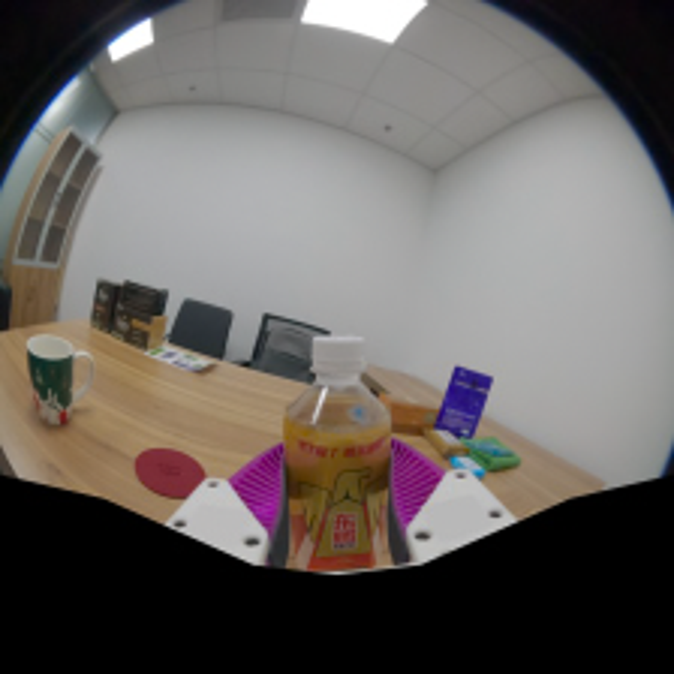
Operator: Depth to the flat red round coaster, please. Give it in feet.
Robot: 0.7 ft
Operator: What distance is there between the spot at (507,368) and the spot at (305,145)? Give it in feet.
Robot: 6.8 ft
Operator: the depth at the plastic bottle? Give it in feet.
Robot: 0.3 ft
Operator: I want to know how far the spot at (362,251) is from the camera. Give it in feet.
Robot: 6.3 ft
